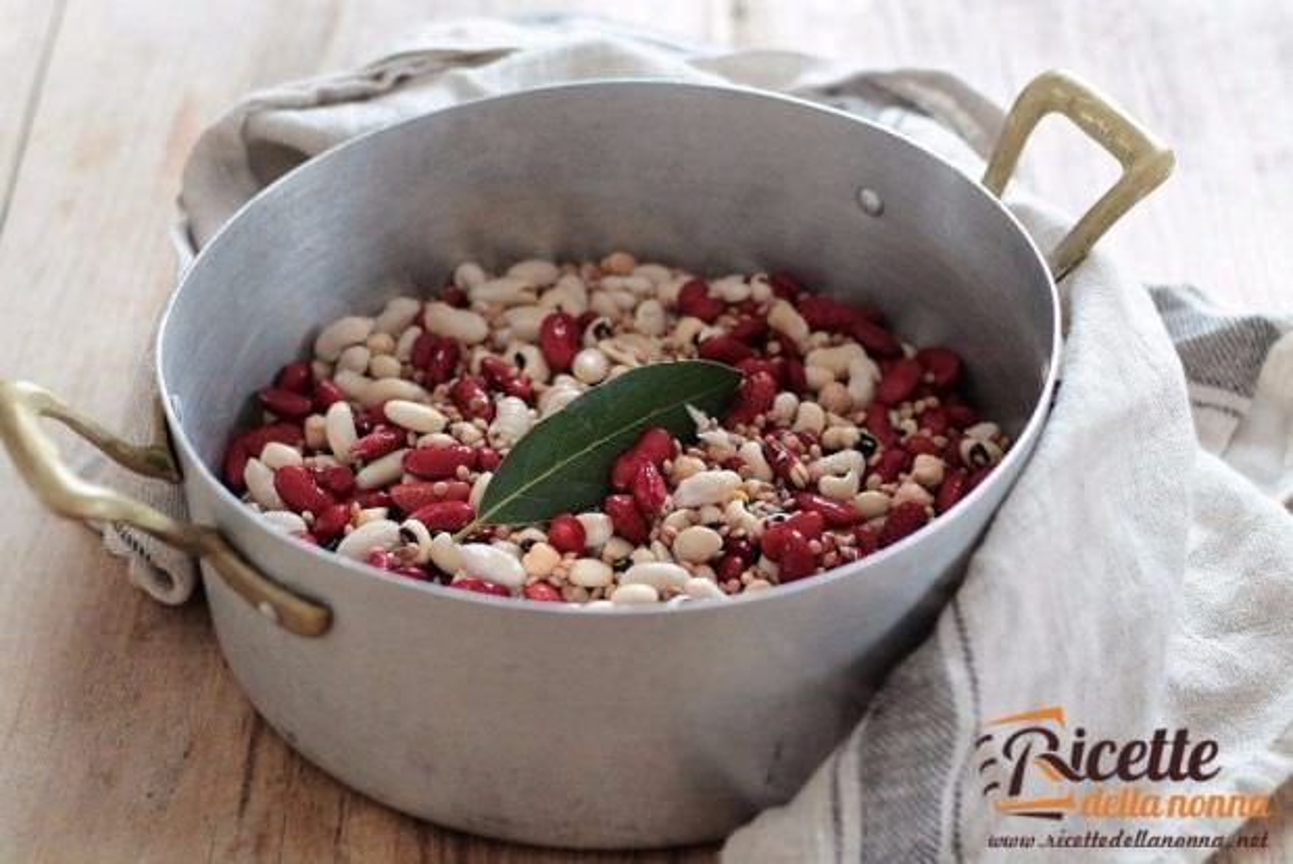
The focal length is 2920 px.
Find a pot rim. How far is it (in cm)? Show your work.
Position in the image: (628, 610)
Opposite edges: (159, 385), (1054, 360)
Size in the image = sqrt((1054 - 159)^2 + (385 - 360)^2) = 895 px
True size ≈ 20.2 cm
Distance from the camera = focal length * true size / size in the image = 2920 * 20.2 / 895 = 65.9 cm
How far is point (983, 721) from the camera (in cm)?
64.9
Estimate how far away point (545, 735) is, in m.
0.640
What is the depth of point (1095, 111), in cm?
72.2
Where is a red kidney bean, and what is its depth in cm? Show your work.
Position in the image: (428, 493)
Opposite edges: (391, 497), (470, 487)
Size in the image = sqrt((470 - 391)^2 + (497 - 487)^2) = 80 px
True size ≈ 2.0 cm
Distance from the camera = focal length * true size / size in the image = 2920 * 2.0 / 80 = 73.0 cm
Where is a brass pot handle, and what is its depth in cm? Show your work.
Position in the image: (1100, 130)
Opposite edges: (1031, 82), (1123, 213)
Size in the image = sqrt((1123 - 1031)^2 + (213 - 82)^2) = 160 px
True size ≈ 4.0 cm
Distance from the camera = focal length * true size / size in the image = 2920 * 4.0 / 160 = 73.0 cm
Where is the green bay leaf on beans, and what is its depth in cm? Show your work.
Position in the image: (599, 439)
Opposite edges: (470, 526), (720, 364)
Size in the image = sqrt((720 - 470)^2 + (526 - 364)^2) = 298 px
True size ≈ 7.4 cm
Distance from the camera = focal length * true size / size in the image = 2920 * 7.4 / 298 = 72.5 cm
